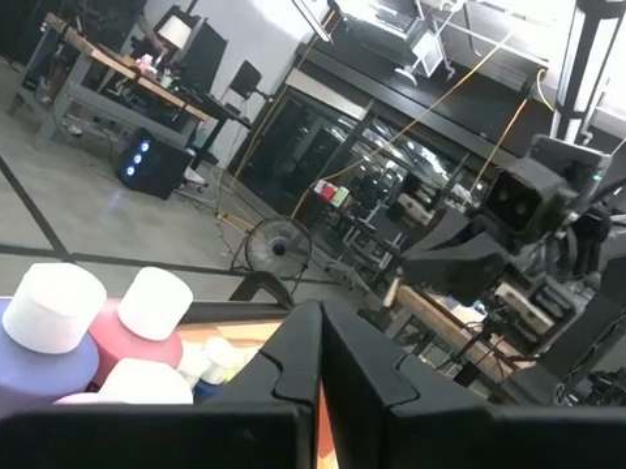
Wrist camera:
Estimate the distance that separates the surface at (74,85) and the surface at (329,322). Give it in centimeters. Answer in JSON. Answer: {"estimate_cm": 369}
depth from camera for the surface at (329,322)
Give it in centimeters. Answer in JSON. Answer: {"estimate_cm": 9}
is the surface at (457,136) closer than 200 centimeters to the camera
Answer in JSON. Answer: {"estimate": false}
